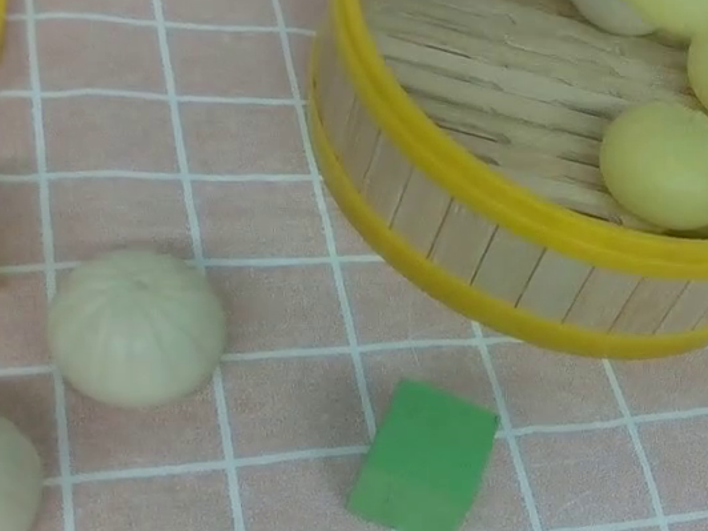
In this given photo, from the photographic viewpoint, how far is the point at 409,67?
1.522 ft

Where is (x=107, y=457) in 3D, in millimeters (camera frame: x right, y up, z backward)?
(-75, -59, -382)

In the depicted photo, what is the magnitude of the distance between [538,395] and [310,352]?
0.083 metres

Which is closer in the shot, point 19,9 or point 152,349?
point 152,349

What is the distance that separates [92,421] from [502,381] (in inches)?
5.48

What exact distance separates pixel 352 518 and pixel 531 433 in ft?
0.241

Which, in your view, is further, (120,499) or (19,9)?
(19,9)

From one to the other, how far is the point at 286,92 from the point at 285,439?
151mm

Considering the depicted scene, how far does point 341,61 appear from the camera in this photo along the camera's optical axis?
0.431 metres

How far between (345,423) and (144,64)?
0.165 metres

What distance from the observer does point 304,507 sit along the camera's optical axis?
1.267 ft

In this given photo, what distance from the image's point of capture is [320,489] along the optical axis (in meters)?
0.390

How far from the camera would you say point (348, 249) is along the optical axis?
446 mm

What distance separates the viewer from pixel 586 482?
0.412 m

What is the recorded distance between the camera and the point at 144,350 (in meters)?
0.376

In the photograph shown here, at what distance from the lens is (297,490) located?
1.275 feet

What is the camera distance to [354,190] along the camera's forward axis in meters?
0.442

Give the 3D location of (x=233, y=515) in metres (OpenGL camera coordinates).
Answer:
(-0.037, -0.078, -0.380)

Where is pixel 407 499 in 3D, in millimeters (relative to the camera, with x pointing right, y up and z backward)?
(17, -73, -373)

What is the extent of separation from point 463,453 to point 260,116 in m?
0.168
